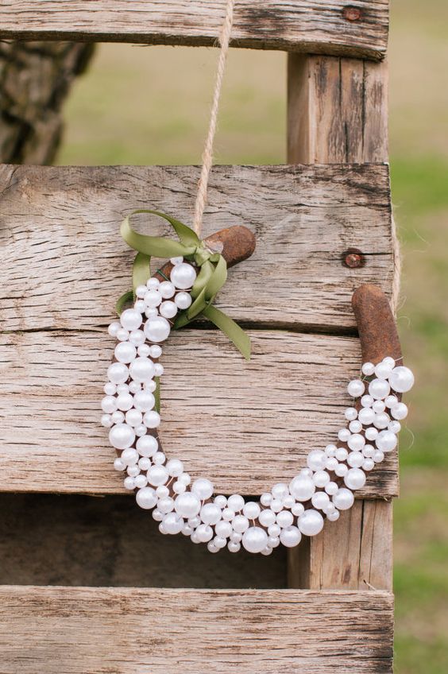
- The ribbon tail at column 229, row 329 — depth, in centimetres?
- 46.4 cm.
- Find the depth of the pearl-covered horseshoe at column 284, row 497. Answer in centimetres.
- 46.1 cm.
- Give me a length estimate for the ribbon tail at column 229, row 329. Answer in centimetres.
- 2.9 cm.
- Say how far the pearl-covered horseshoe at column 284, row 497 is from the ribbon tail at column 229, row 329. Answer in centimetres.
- 7.6 cm.
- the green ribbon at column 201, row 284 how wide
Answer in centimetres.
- 4.9 cm.
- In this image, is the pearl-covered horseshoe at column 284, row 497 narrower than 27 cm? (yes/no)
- Yes.
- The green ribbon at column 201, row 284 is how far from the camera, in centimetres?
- 46.1 cm.
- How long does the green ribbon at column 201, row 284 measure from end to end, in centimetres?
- 8.2 cm.
